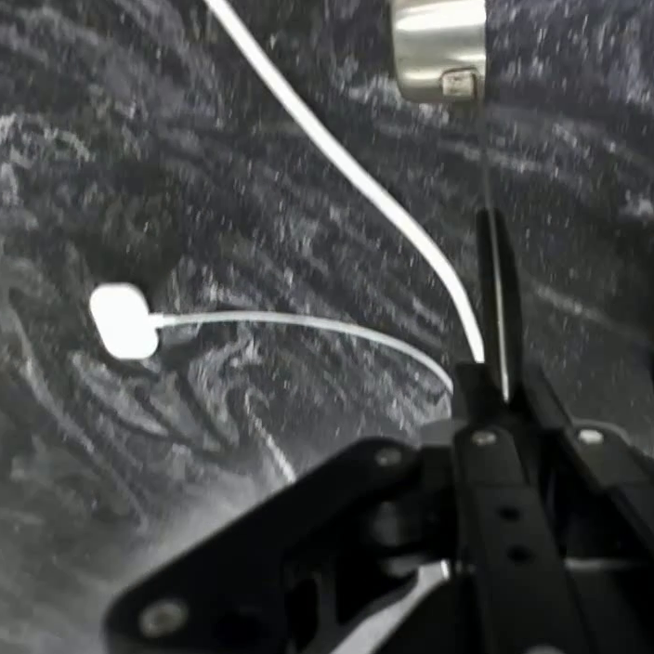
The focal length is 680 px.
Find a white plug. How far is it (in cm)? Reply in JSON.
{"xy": [128, 330], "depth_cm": 53.2}
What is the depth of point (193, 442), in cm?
58.9
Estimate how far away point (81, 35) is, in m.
0.427
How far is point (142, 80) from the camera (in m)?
0.431
